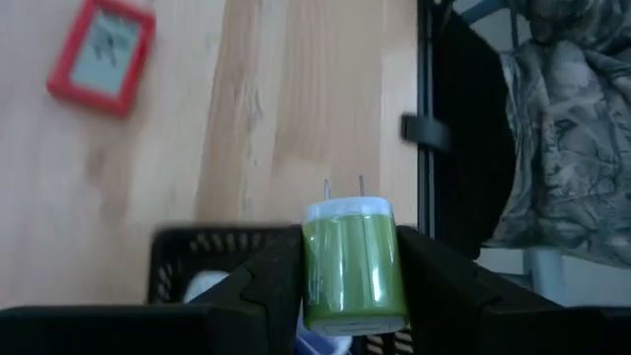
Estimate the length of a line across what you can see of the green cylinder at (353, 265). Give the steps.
Physical size ~ 2.6 cm
Opposite edges: (304, 269), (400, 263)
Size in pixels = sqrt((400 - 304)**2 + (269 - 263)**2) = 96 px
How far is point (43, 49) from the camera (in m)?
0.170
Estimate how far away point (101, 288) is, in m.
0.166
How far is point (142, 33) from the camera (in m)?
0.183
